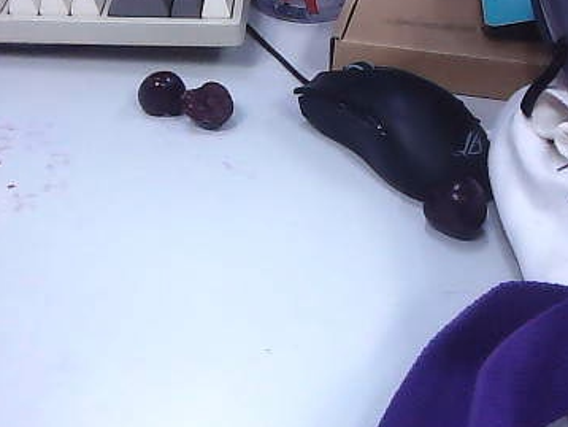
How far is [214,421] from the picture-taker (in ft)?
0.838

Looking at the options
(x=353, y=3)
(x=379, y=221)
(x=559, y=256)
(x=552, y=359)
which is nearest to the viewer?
(x=552, y=359)

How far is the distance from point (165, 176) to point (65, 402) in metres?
0.146

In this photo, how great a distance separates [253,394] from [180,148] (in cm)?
17.5

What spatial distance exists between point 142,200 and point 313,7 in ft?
0.814

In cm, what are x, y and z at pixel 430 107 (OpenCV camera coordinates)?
(7.6, -5.5, 37.2)

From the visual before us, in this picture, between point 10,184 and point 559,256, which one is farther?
point 10,184

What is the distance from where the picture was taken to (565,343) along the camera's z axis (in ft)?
0.762

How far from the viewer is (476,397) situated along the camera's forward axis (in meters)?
0.199

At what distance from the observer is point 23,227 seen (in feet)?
1.112

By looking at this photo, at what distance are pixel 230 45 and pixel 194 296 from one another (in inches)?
8.25

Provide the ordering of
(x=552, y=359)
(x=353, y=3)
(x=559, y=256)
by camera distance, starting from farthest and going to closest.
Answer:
(x=353, y=3) > (x=559, y=256) > (x=552, y=359)

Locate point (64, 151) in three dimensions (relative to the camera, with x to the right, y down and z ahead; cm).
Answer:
(-11.9, -3.4, 39.2)

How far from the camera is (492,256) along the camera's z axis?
1.093 ft

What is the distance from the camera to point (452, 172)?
350mm

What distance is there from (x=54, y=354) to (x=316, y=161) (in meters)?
0.177

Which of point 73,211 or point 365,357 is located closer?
point 365,357

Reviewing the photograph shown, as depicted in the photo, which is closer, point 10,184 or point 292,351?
point 292,351

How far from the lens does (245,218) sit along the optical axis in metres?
0.351

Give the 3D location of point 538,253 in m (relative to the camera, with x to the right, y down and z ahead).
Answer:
(0.104, 0.016, 0.295)

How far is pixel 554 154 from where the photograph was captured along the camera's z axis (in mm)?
307

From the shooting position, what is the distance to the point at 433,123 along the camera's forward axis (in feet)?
1.199

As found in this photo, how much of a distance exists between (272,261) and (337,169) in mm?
85
